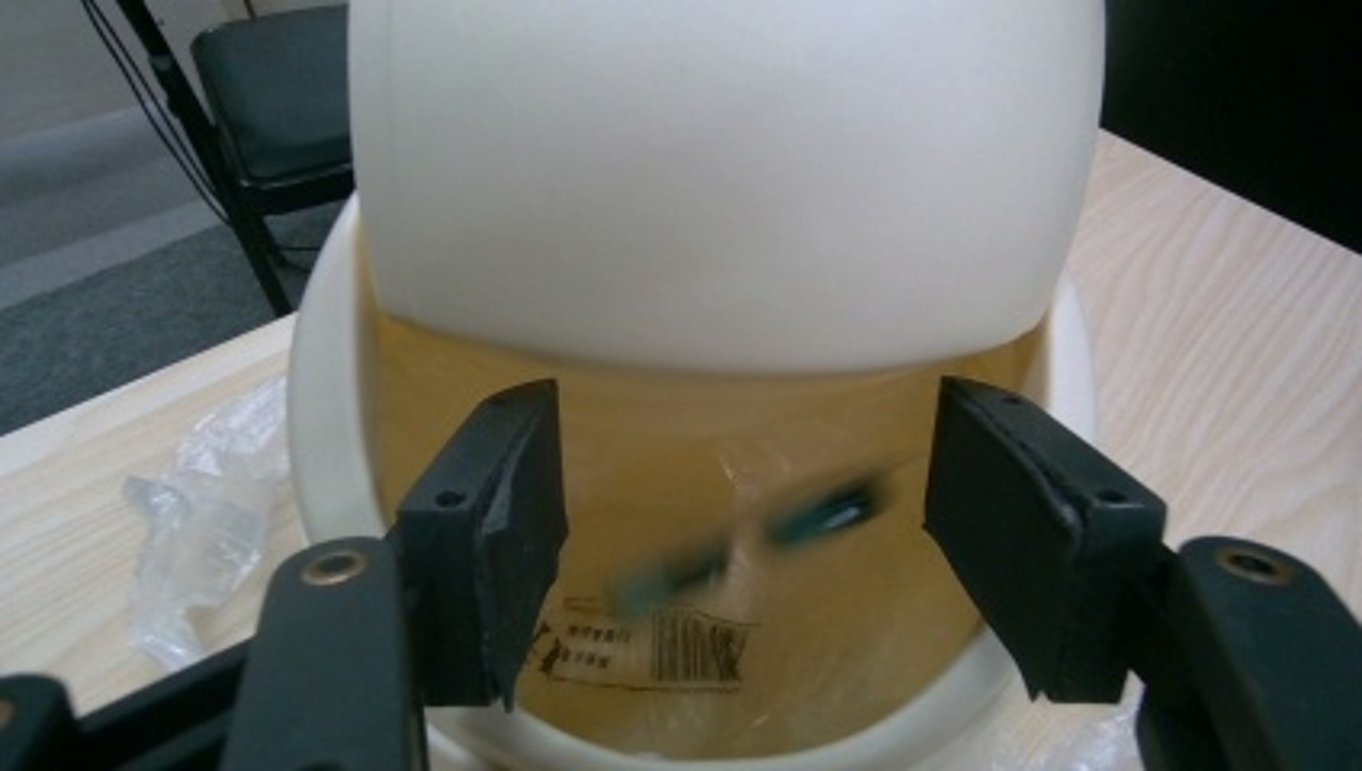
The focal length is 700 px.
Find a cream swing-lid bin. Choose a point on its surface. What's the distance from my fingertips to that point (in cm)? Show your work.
Where the fingertips would meet: pixel (744, 425), depth ~ 11.2 cm
Cream swing-lid bin: pixel (711, 210), depth ~ 7.5 cm
Forward = object depth - fingertip depth = 7.5 - 11.2 = -3.7 cm
Right of the fingertips ~ -0.7 cm
Down from the fingertips ~ -2.5 cm
Total distance = sqrt(forward**2 + right**2 + down**2) = sqrt((-3.7)**2 + (-0.7)**2 + (-2.5)**2) = 4.5 cm
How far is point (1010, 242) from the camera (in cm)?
8.2
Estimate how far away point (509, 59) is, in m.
0.072
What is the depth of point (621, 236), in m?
0.077
